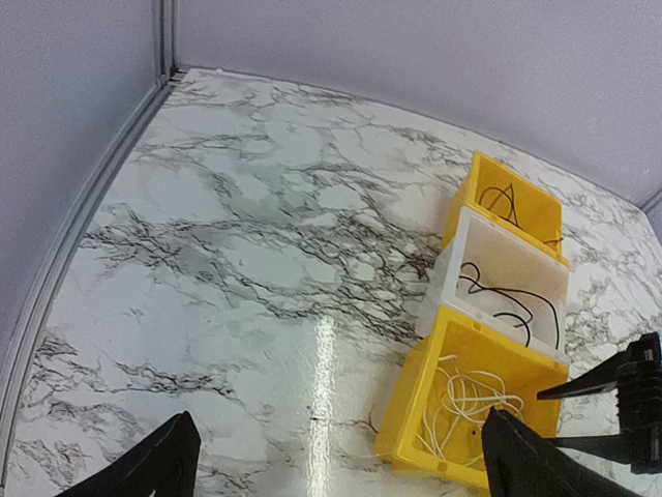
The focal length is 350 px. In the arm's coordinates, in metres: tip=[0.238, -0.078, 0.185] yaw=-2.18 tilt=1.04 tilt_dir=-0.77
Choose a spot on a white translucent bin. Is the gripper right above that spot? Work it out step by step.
White translucent bin: at (509, 263)
Where the gripper would land: (281, 451)
Offset right in the picture ≈ 0.224 m
Offset up in the picture ≈ 0.174 m
Picture right, in the arm's axes = (cos(yaw), sin(yaw)) = (cos(-2.18), sin(-2.18)) = (-0.572, -0.820)
Picture up, in the arm's axes = (-sin(yaw), cos(yaw)) = (0.820, -0.572)
Move = offset right * picture right + offset up * picture up = 0.224 * (-0.572, -0.820) + 0.174 * (0.820, -0.572) = (0.015, -0.283) m
Target = tip + move = (0.238, -0.078) + (0.015, -0.283) = (0.253, -0.361) m
Length of the move = sqrt(0.015^2 + (-0.283)^2) = 0.283 m
Lined up (within 0.02 m)? 0.283 >= 0.02, so no
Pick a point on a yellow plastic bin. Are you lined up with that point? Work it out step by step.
Yellow plastic bin: at (483, 349)
Where the gripper would land: (281, 451)
Offset right in the picture ≈ 0.151 m
Offset up in the picture ≈ 0.072 m
Picture right, in the arm's axes = (cos(yaw), sin(yaw)) = (cos(-2.18), sin(-2.18)) = (-0.572, -0.820)
Picture up, in the arm's axes = (-sin(yaw), cos(yaw)) = (0.820, -0.572)
Move = offset right * picture right + offset up * picture up = 0.151 * (-0.572, -0.820) + 0.072 * (0.820, -0.572) = (-0.027, -0.165) m
Target = tip + move = (0.238, -0.078) + (-0.027, -0.165) = (0.211, -0.243) m
Length of the move = sqrt((-0.027)^2 + (-0.165)^2) = 0.167 m
Lined up (within 0.02 m)? 0.167 >= 0.02, so no
